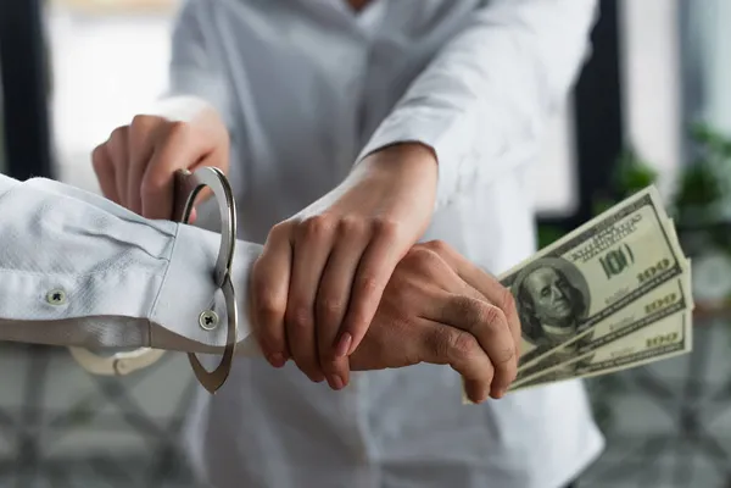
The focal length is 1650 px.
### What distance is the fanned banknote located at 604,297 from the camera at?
Depth: 92.6 centimeters.

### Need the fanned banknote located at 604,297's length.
Best guess, 15.0 centimeters.

